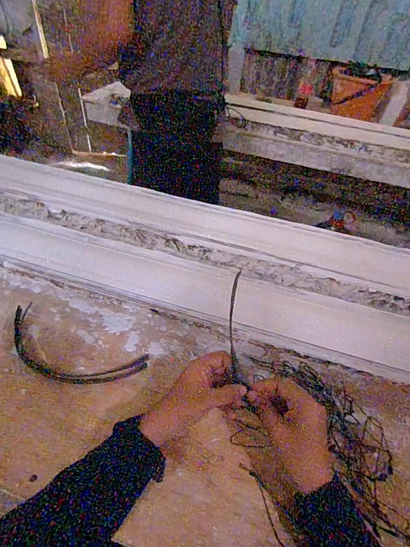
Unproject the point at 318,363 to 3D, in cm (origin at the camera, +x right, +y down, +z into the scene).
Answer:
(18.5, 14.8, 49.9)

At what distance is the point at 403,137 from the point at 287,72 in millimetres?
1100

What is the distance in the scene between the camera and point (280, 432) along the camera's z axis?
413mm

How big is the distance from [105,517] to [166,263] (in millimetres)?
399

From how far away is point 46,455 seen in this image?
0.379 metres

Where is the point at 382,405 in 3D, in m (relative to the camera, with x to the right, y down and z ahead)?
(0.264, 0.197, 0.452)

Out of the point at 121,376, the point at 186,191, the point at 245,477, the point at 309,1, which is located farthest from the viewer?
the point at 309,1

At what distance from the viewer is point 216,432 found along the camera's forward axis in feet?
1.325

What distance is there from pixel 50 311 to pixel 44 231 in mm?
175

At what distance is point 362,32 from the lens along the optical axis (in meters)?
1.856

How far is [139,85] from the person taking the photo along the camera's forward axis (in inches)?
39.56

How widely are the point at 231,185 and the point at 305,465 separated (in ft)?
3.588

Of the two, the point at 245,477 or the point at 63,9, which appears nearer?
the point at 245,477

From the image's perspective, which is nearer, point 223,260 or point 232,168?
point 223,260

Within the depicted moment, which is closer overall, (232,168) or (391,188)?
(391,188)

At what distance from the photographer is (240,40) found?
2.012 m

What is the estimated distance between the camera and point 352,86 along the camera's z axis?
1.554 metres

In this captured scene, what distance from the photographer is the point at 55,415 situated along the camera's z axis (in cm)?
41.5

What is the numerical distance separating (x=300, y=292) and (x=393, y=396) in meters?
0.214

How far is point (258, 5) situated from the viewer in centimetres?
191.6

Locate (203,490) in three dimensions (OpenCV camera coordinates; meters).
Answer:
(-0.002, 0.257, 0.357)

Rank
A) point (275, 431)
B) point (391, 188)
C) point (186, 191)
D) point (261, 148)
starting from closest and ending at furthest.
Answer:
point (275, 431), point (391, 188), point (186, 191), point (261, 148)

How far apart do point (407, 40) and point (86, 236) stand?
7.287 ft
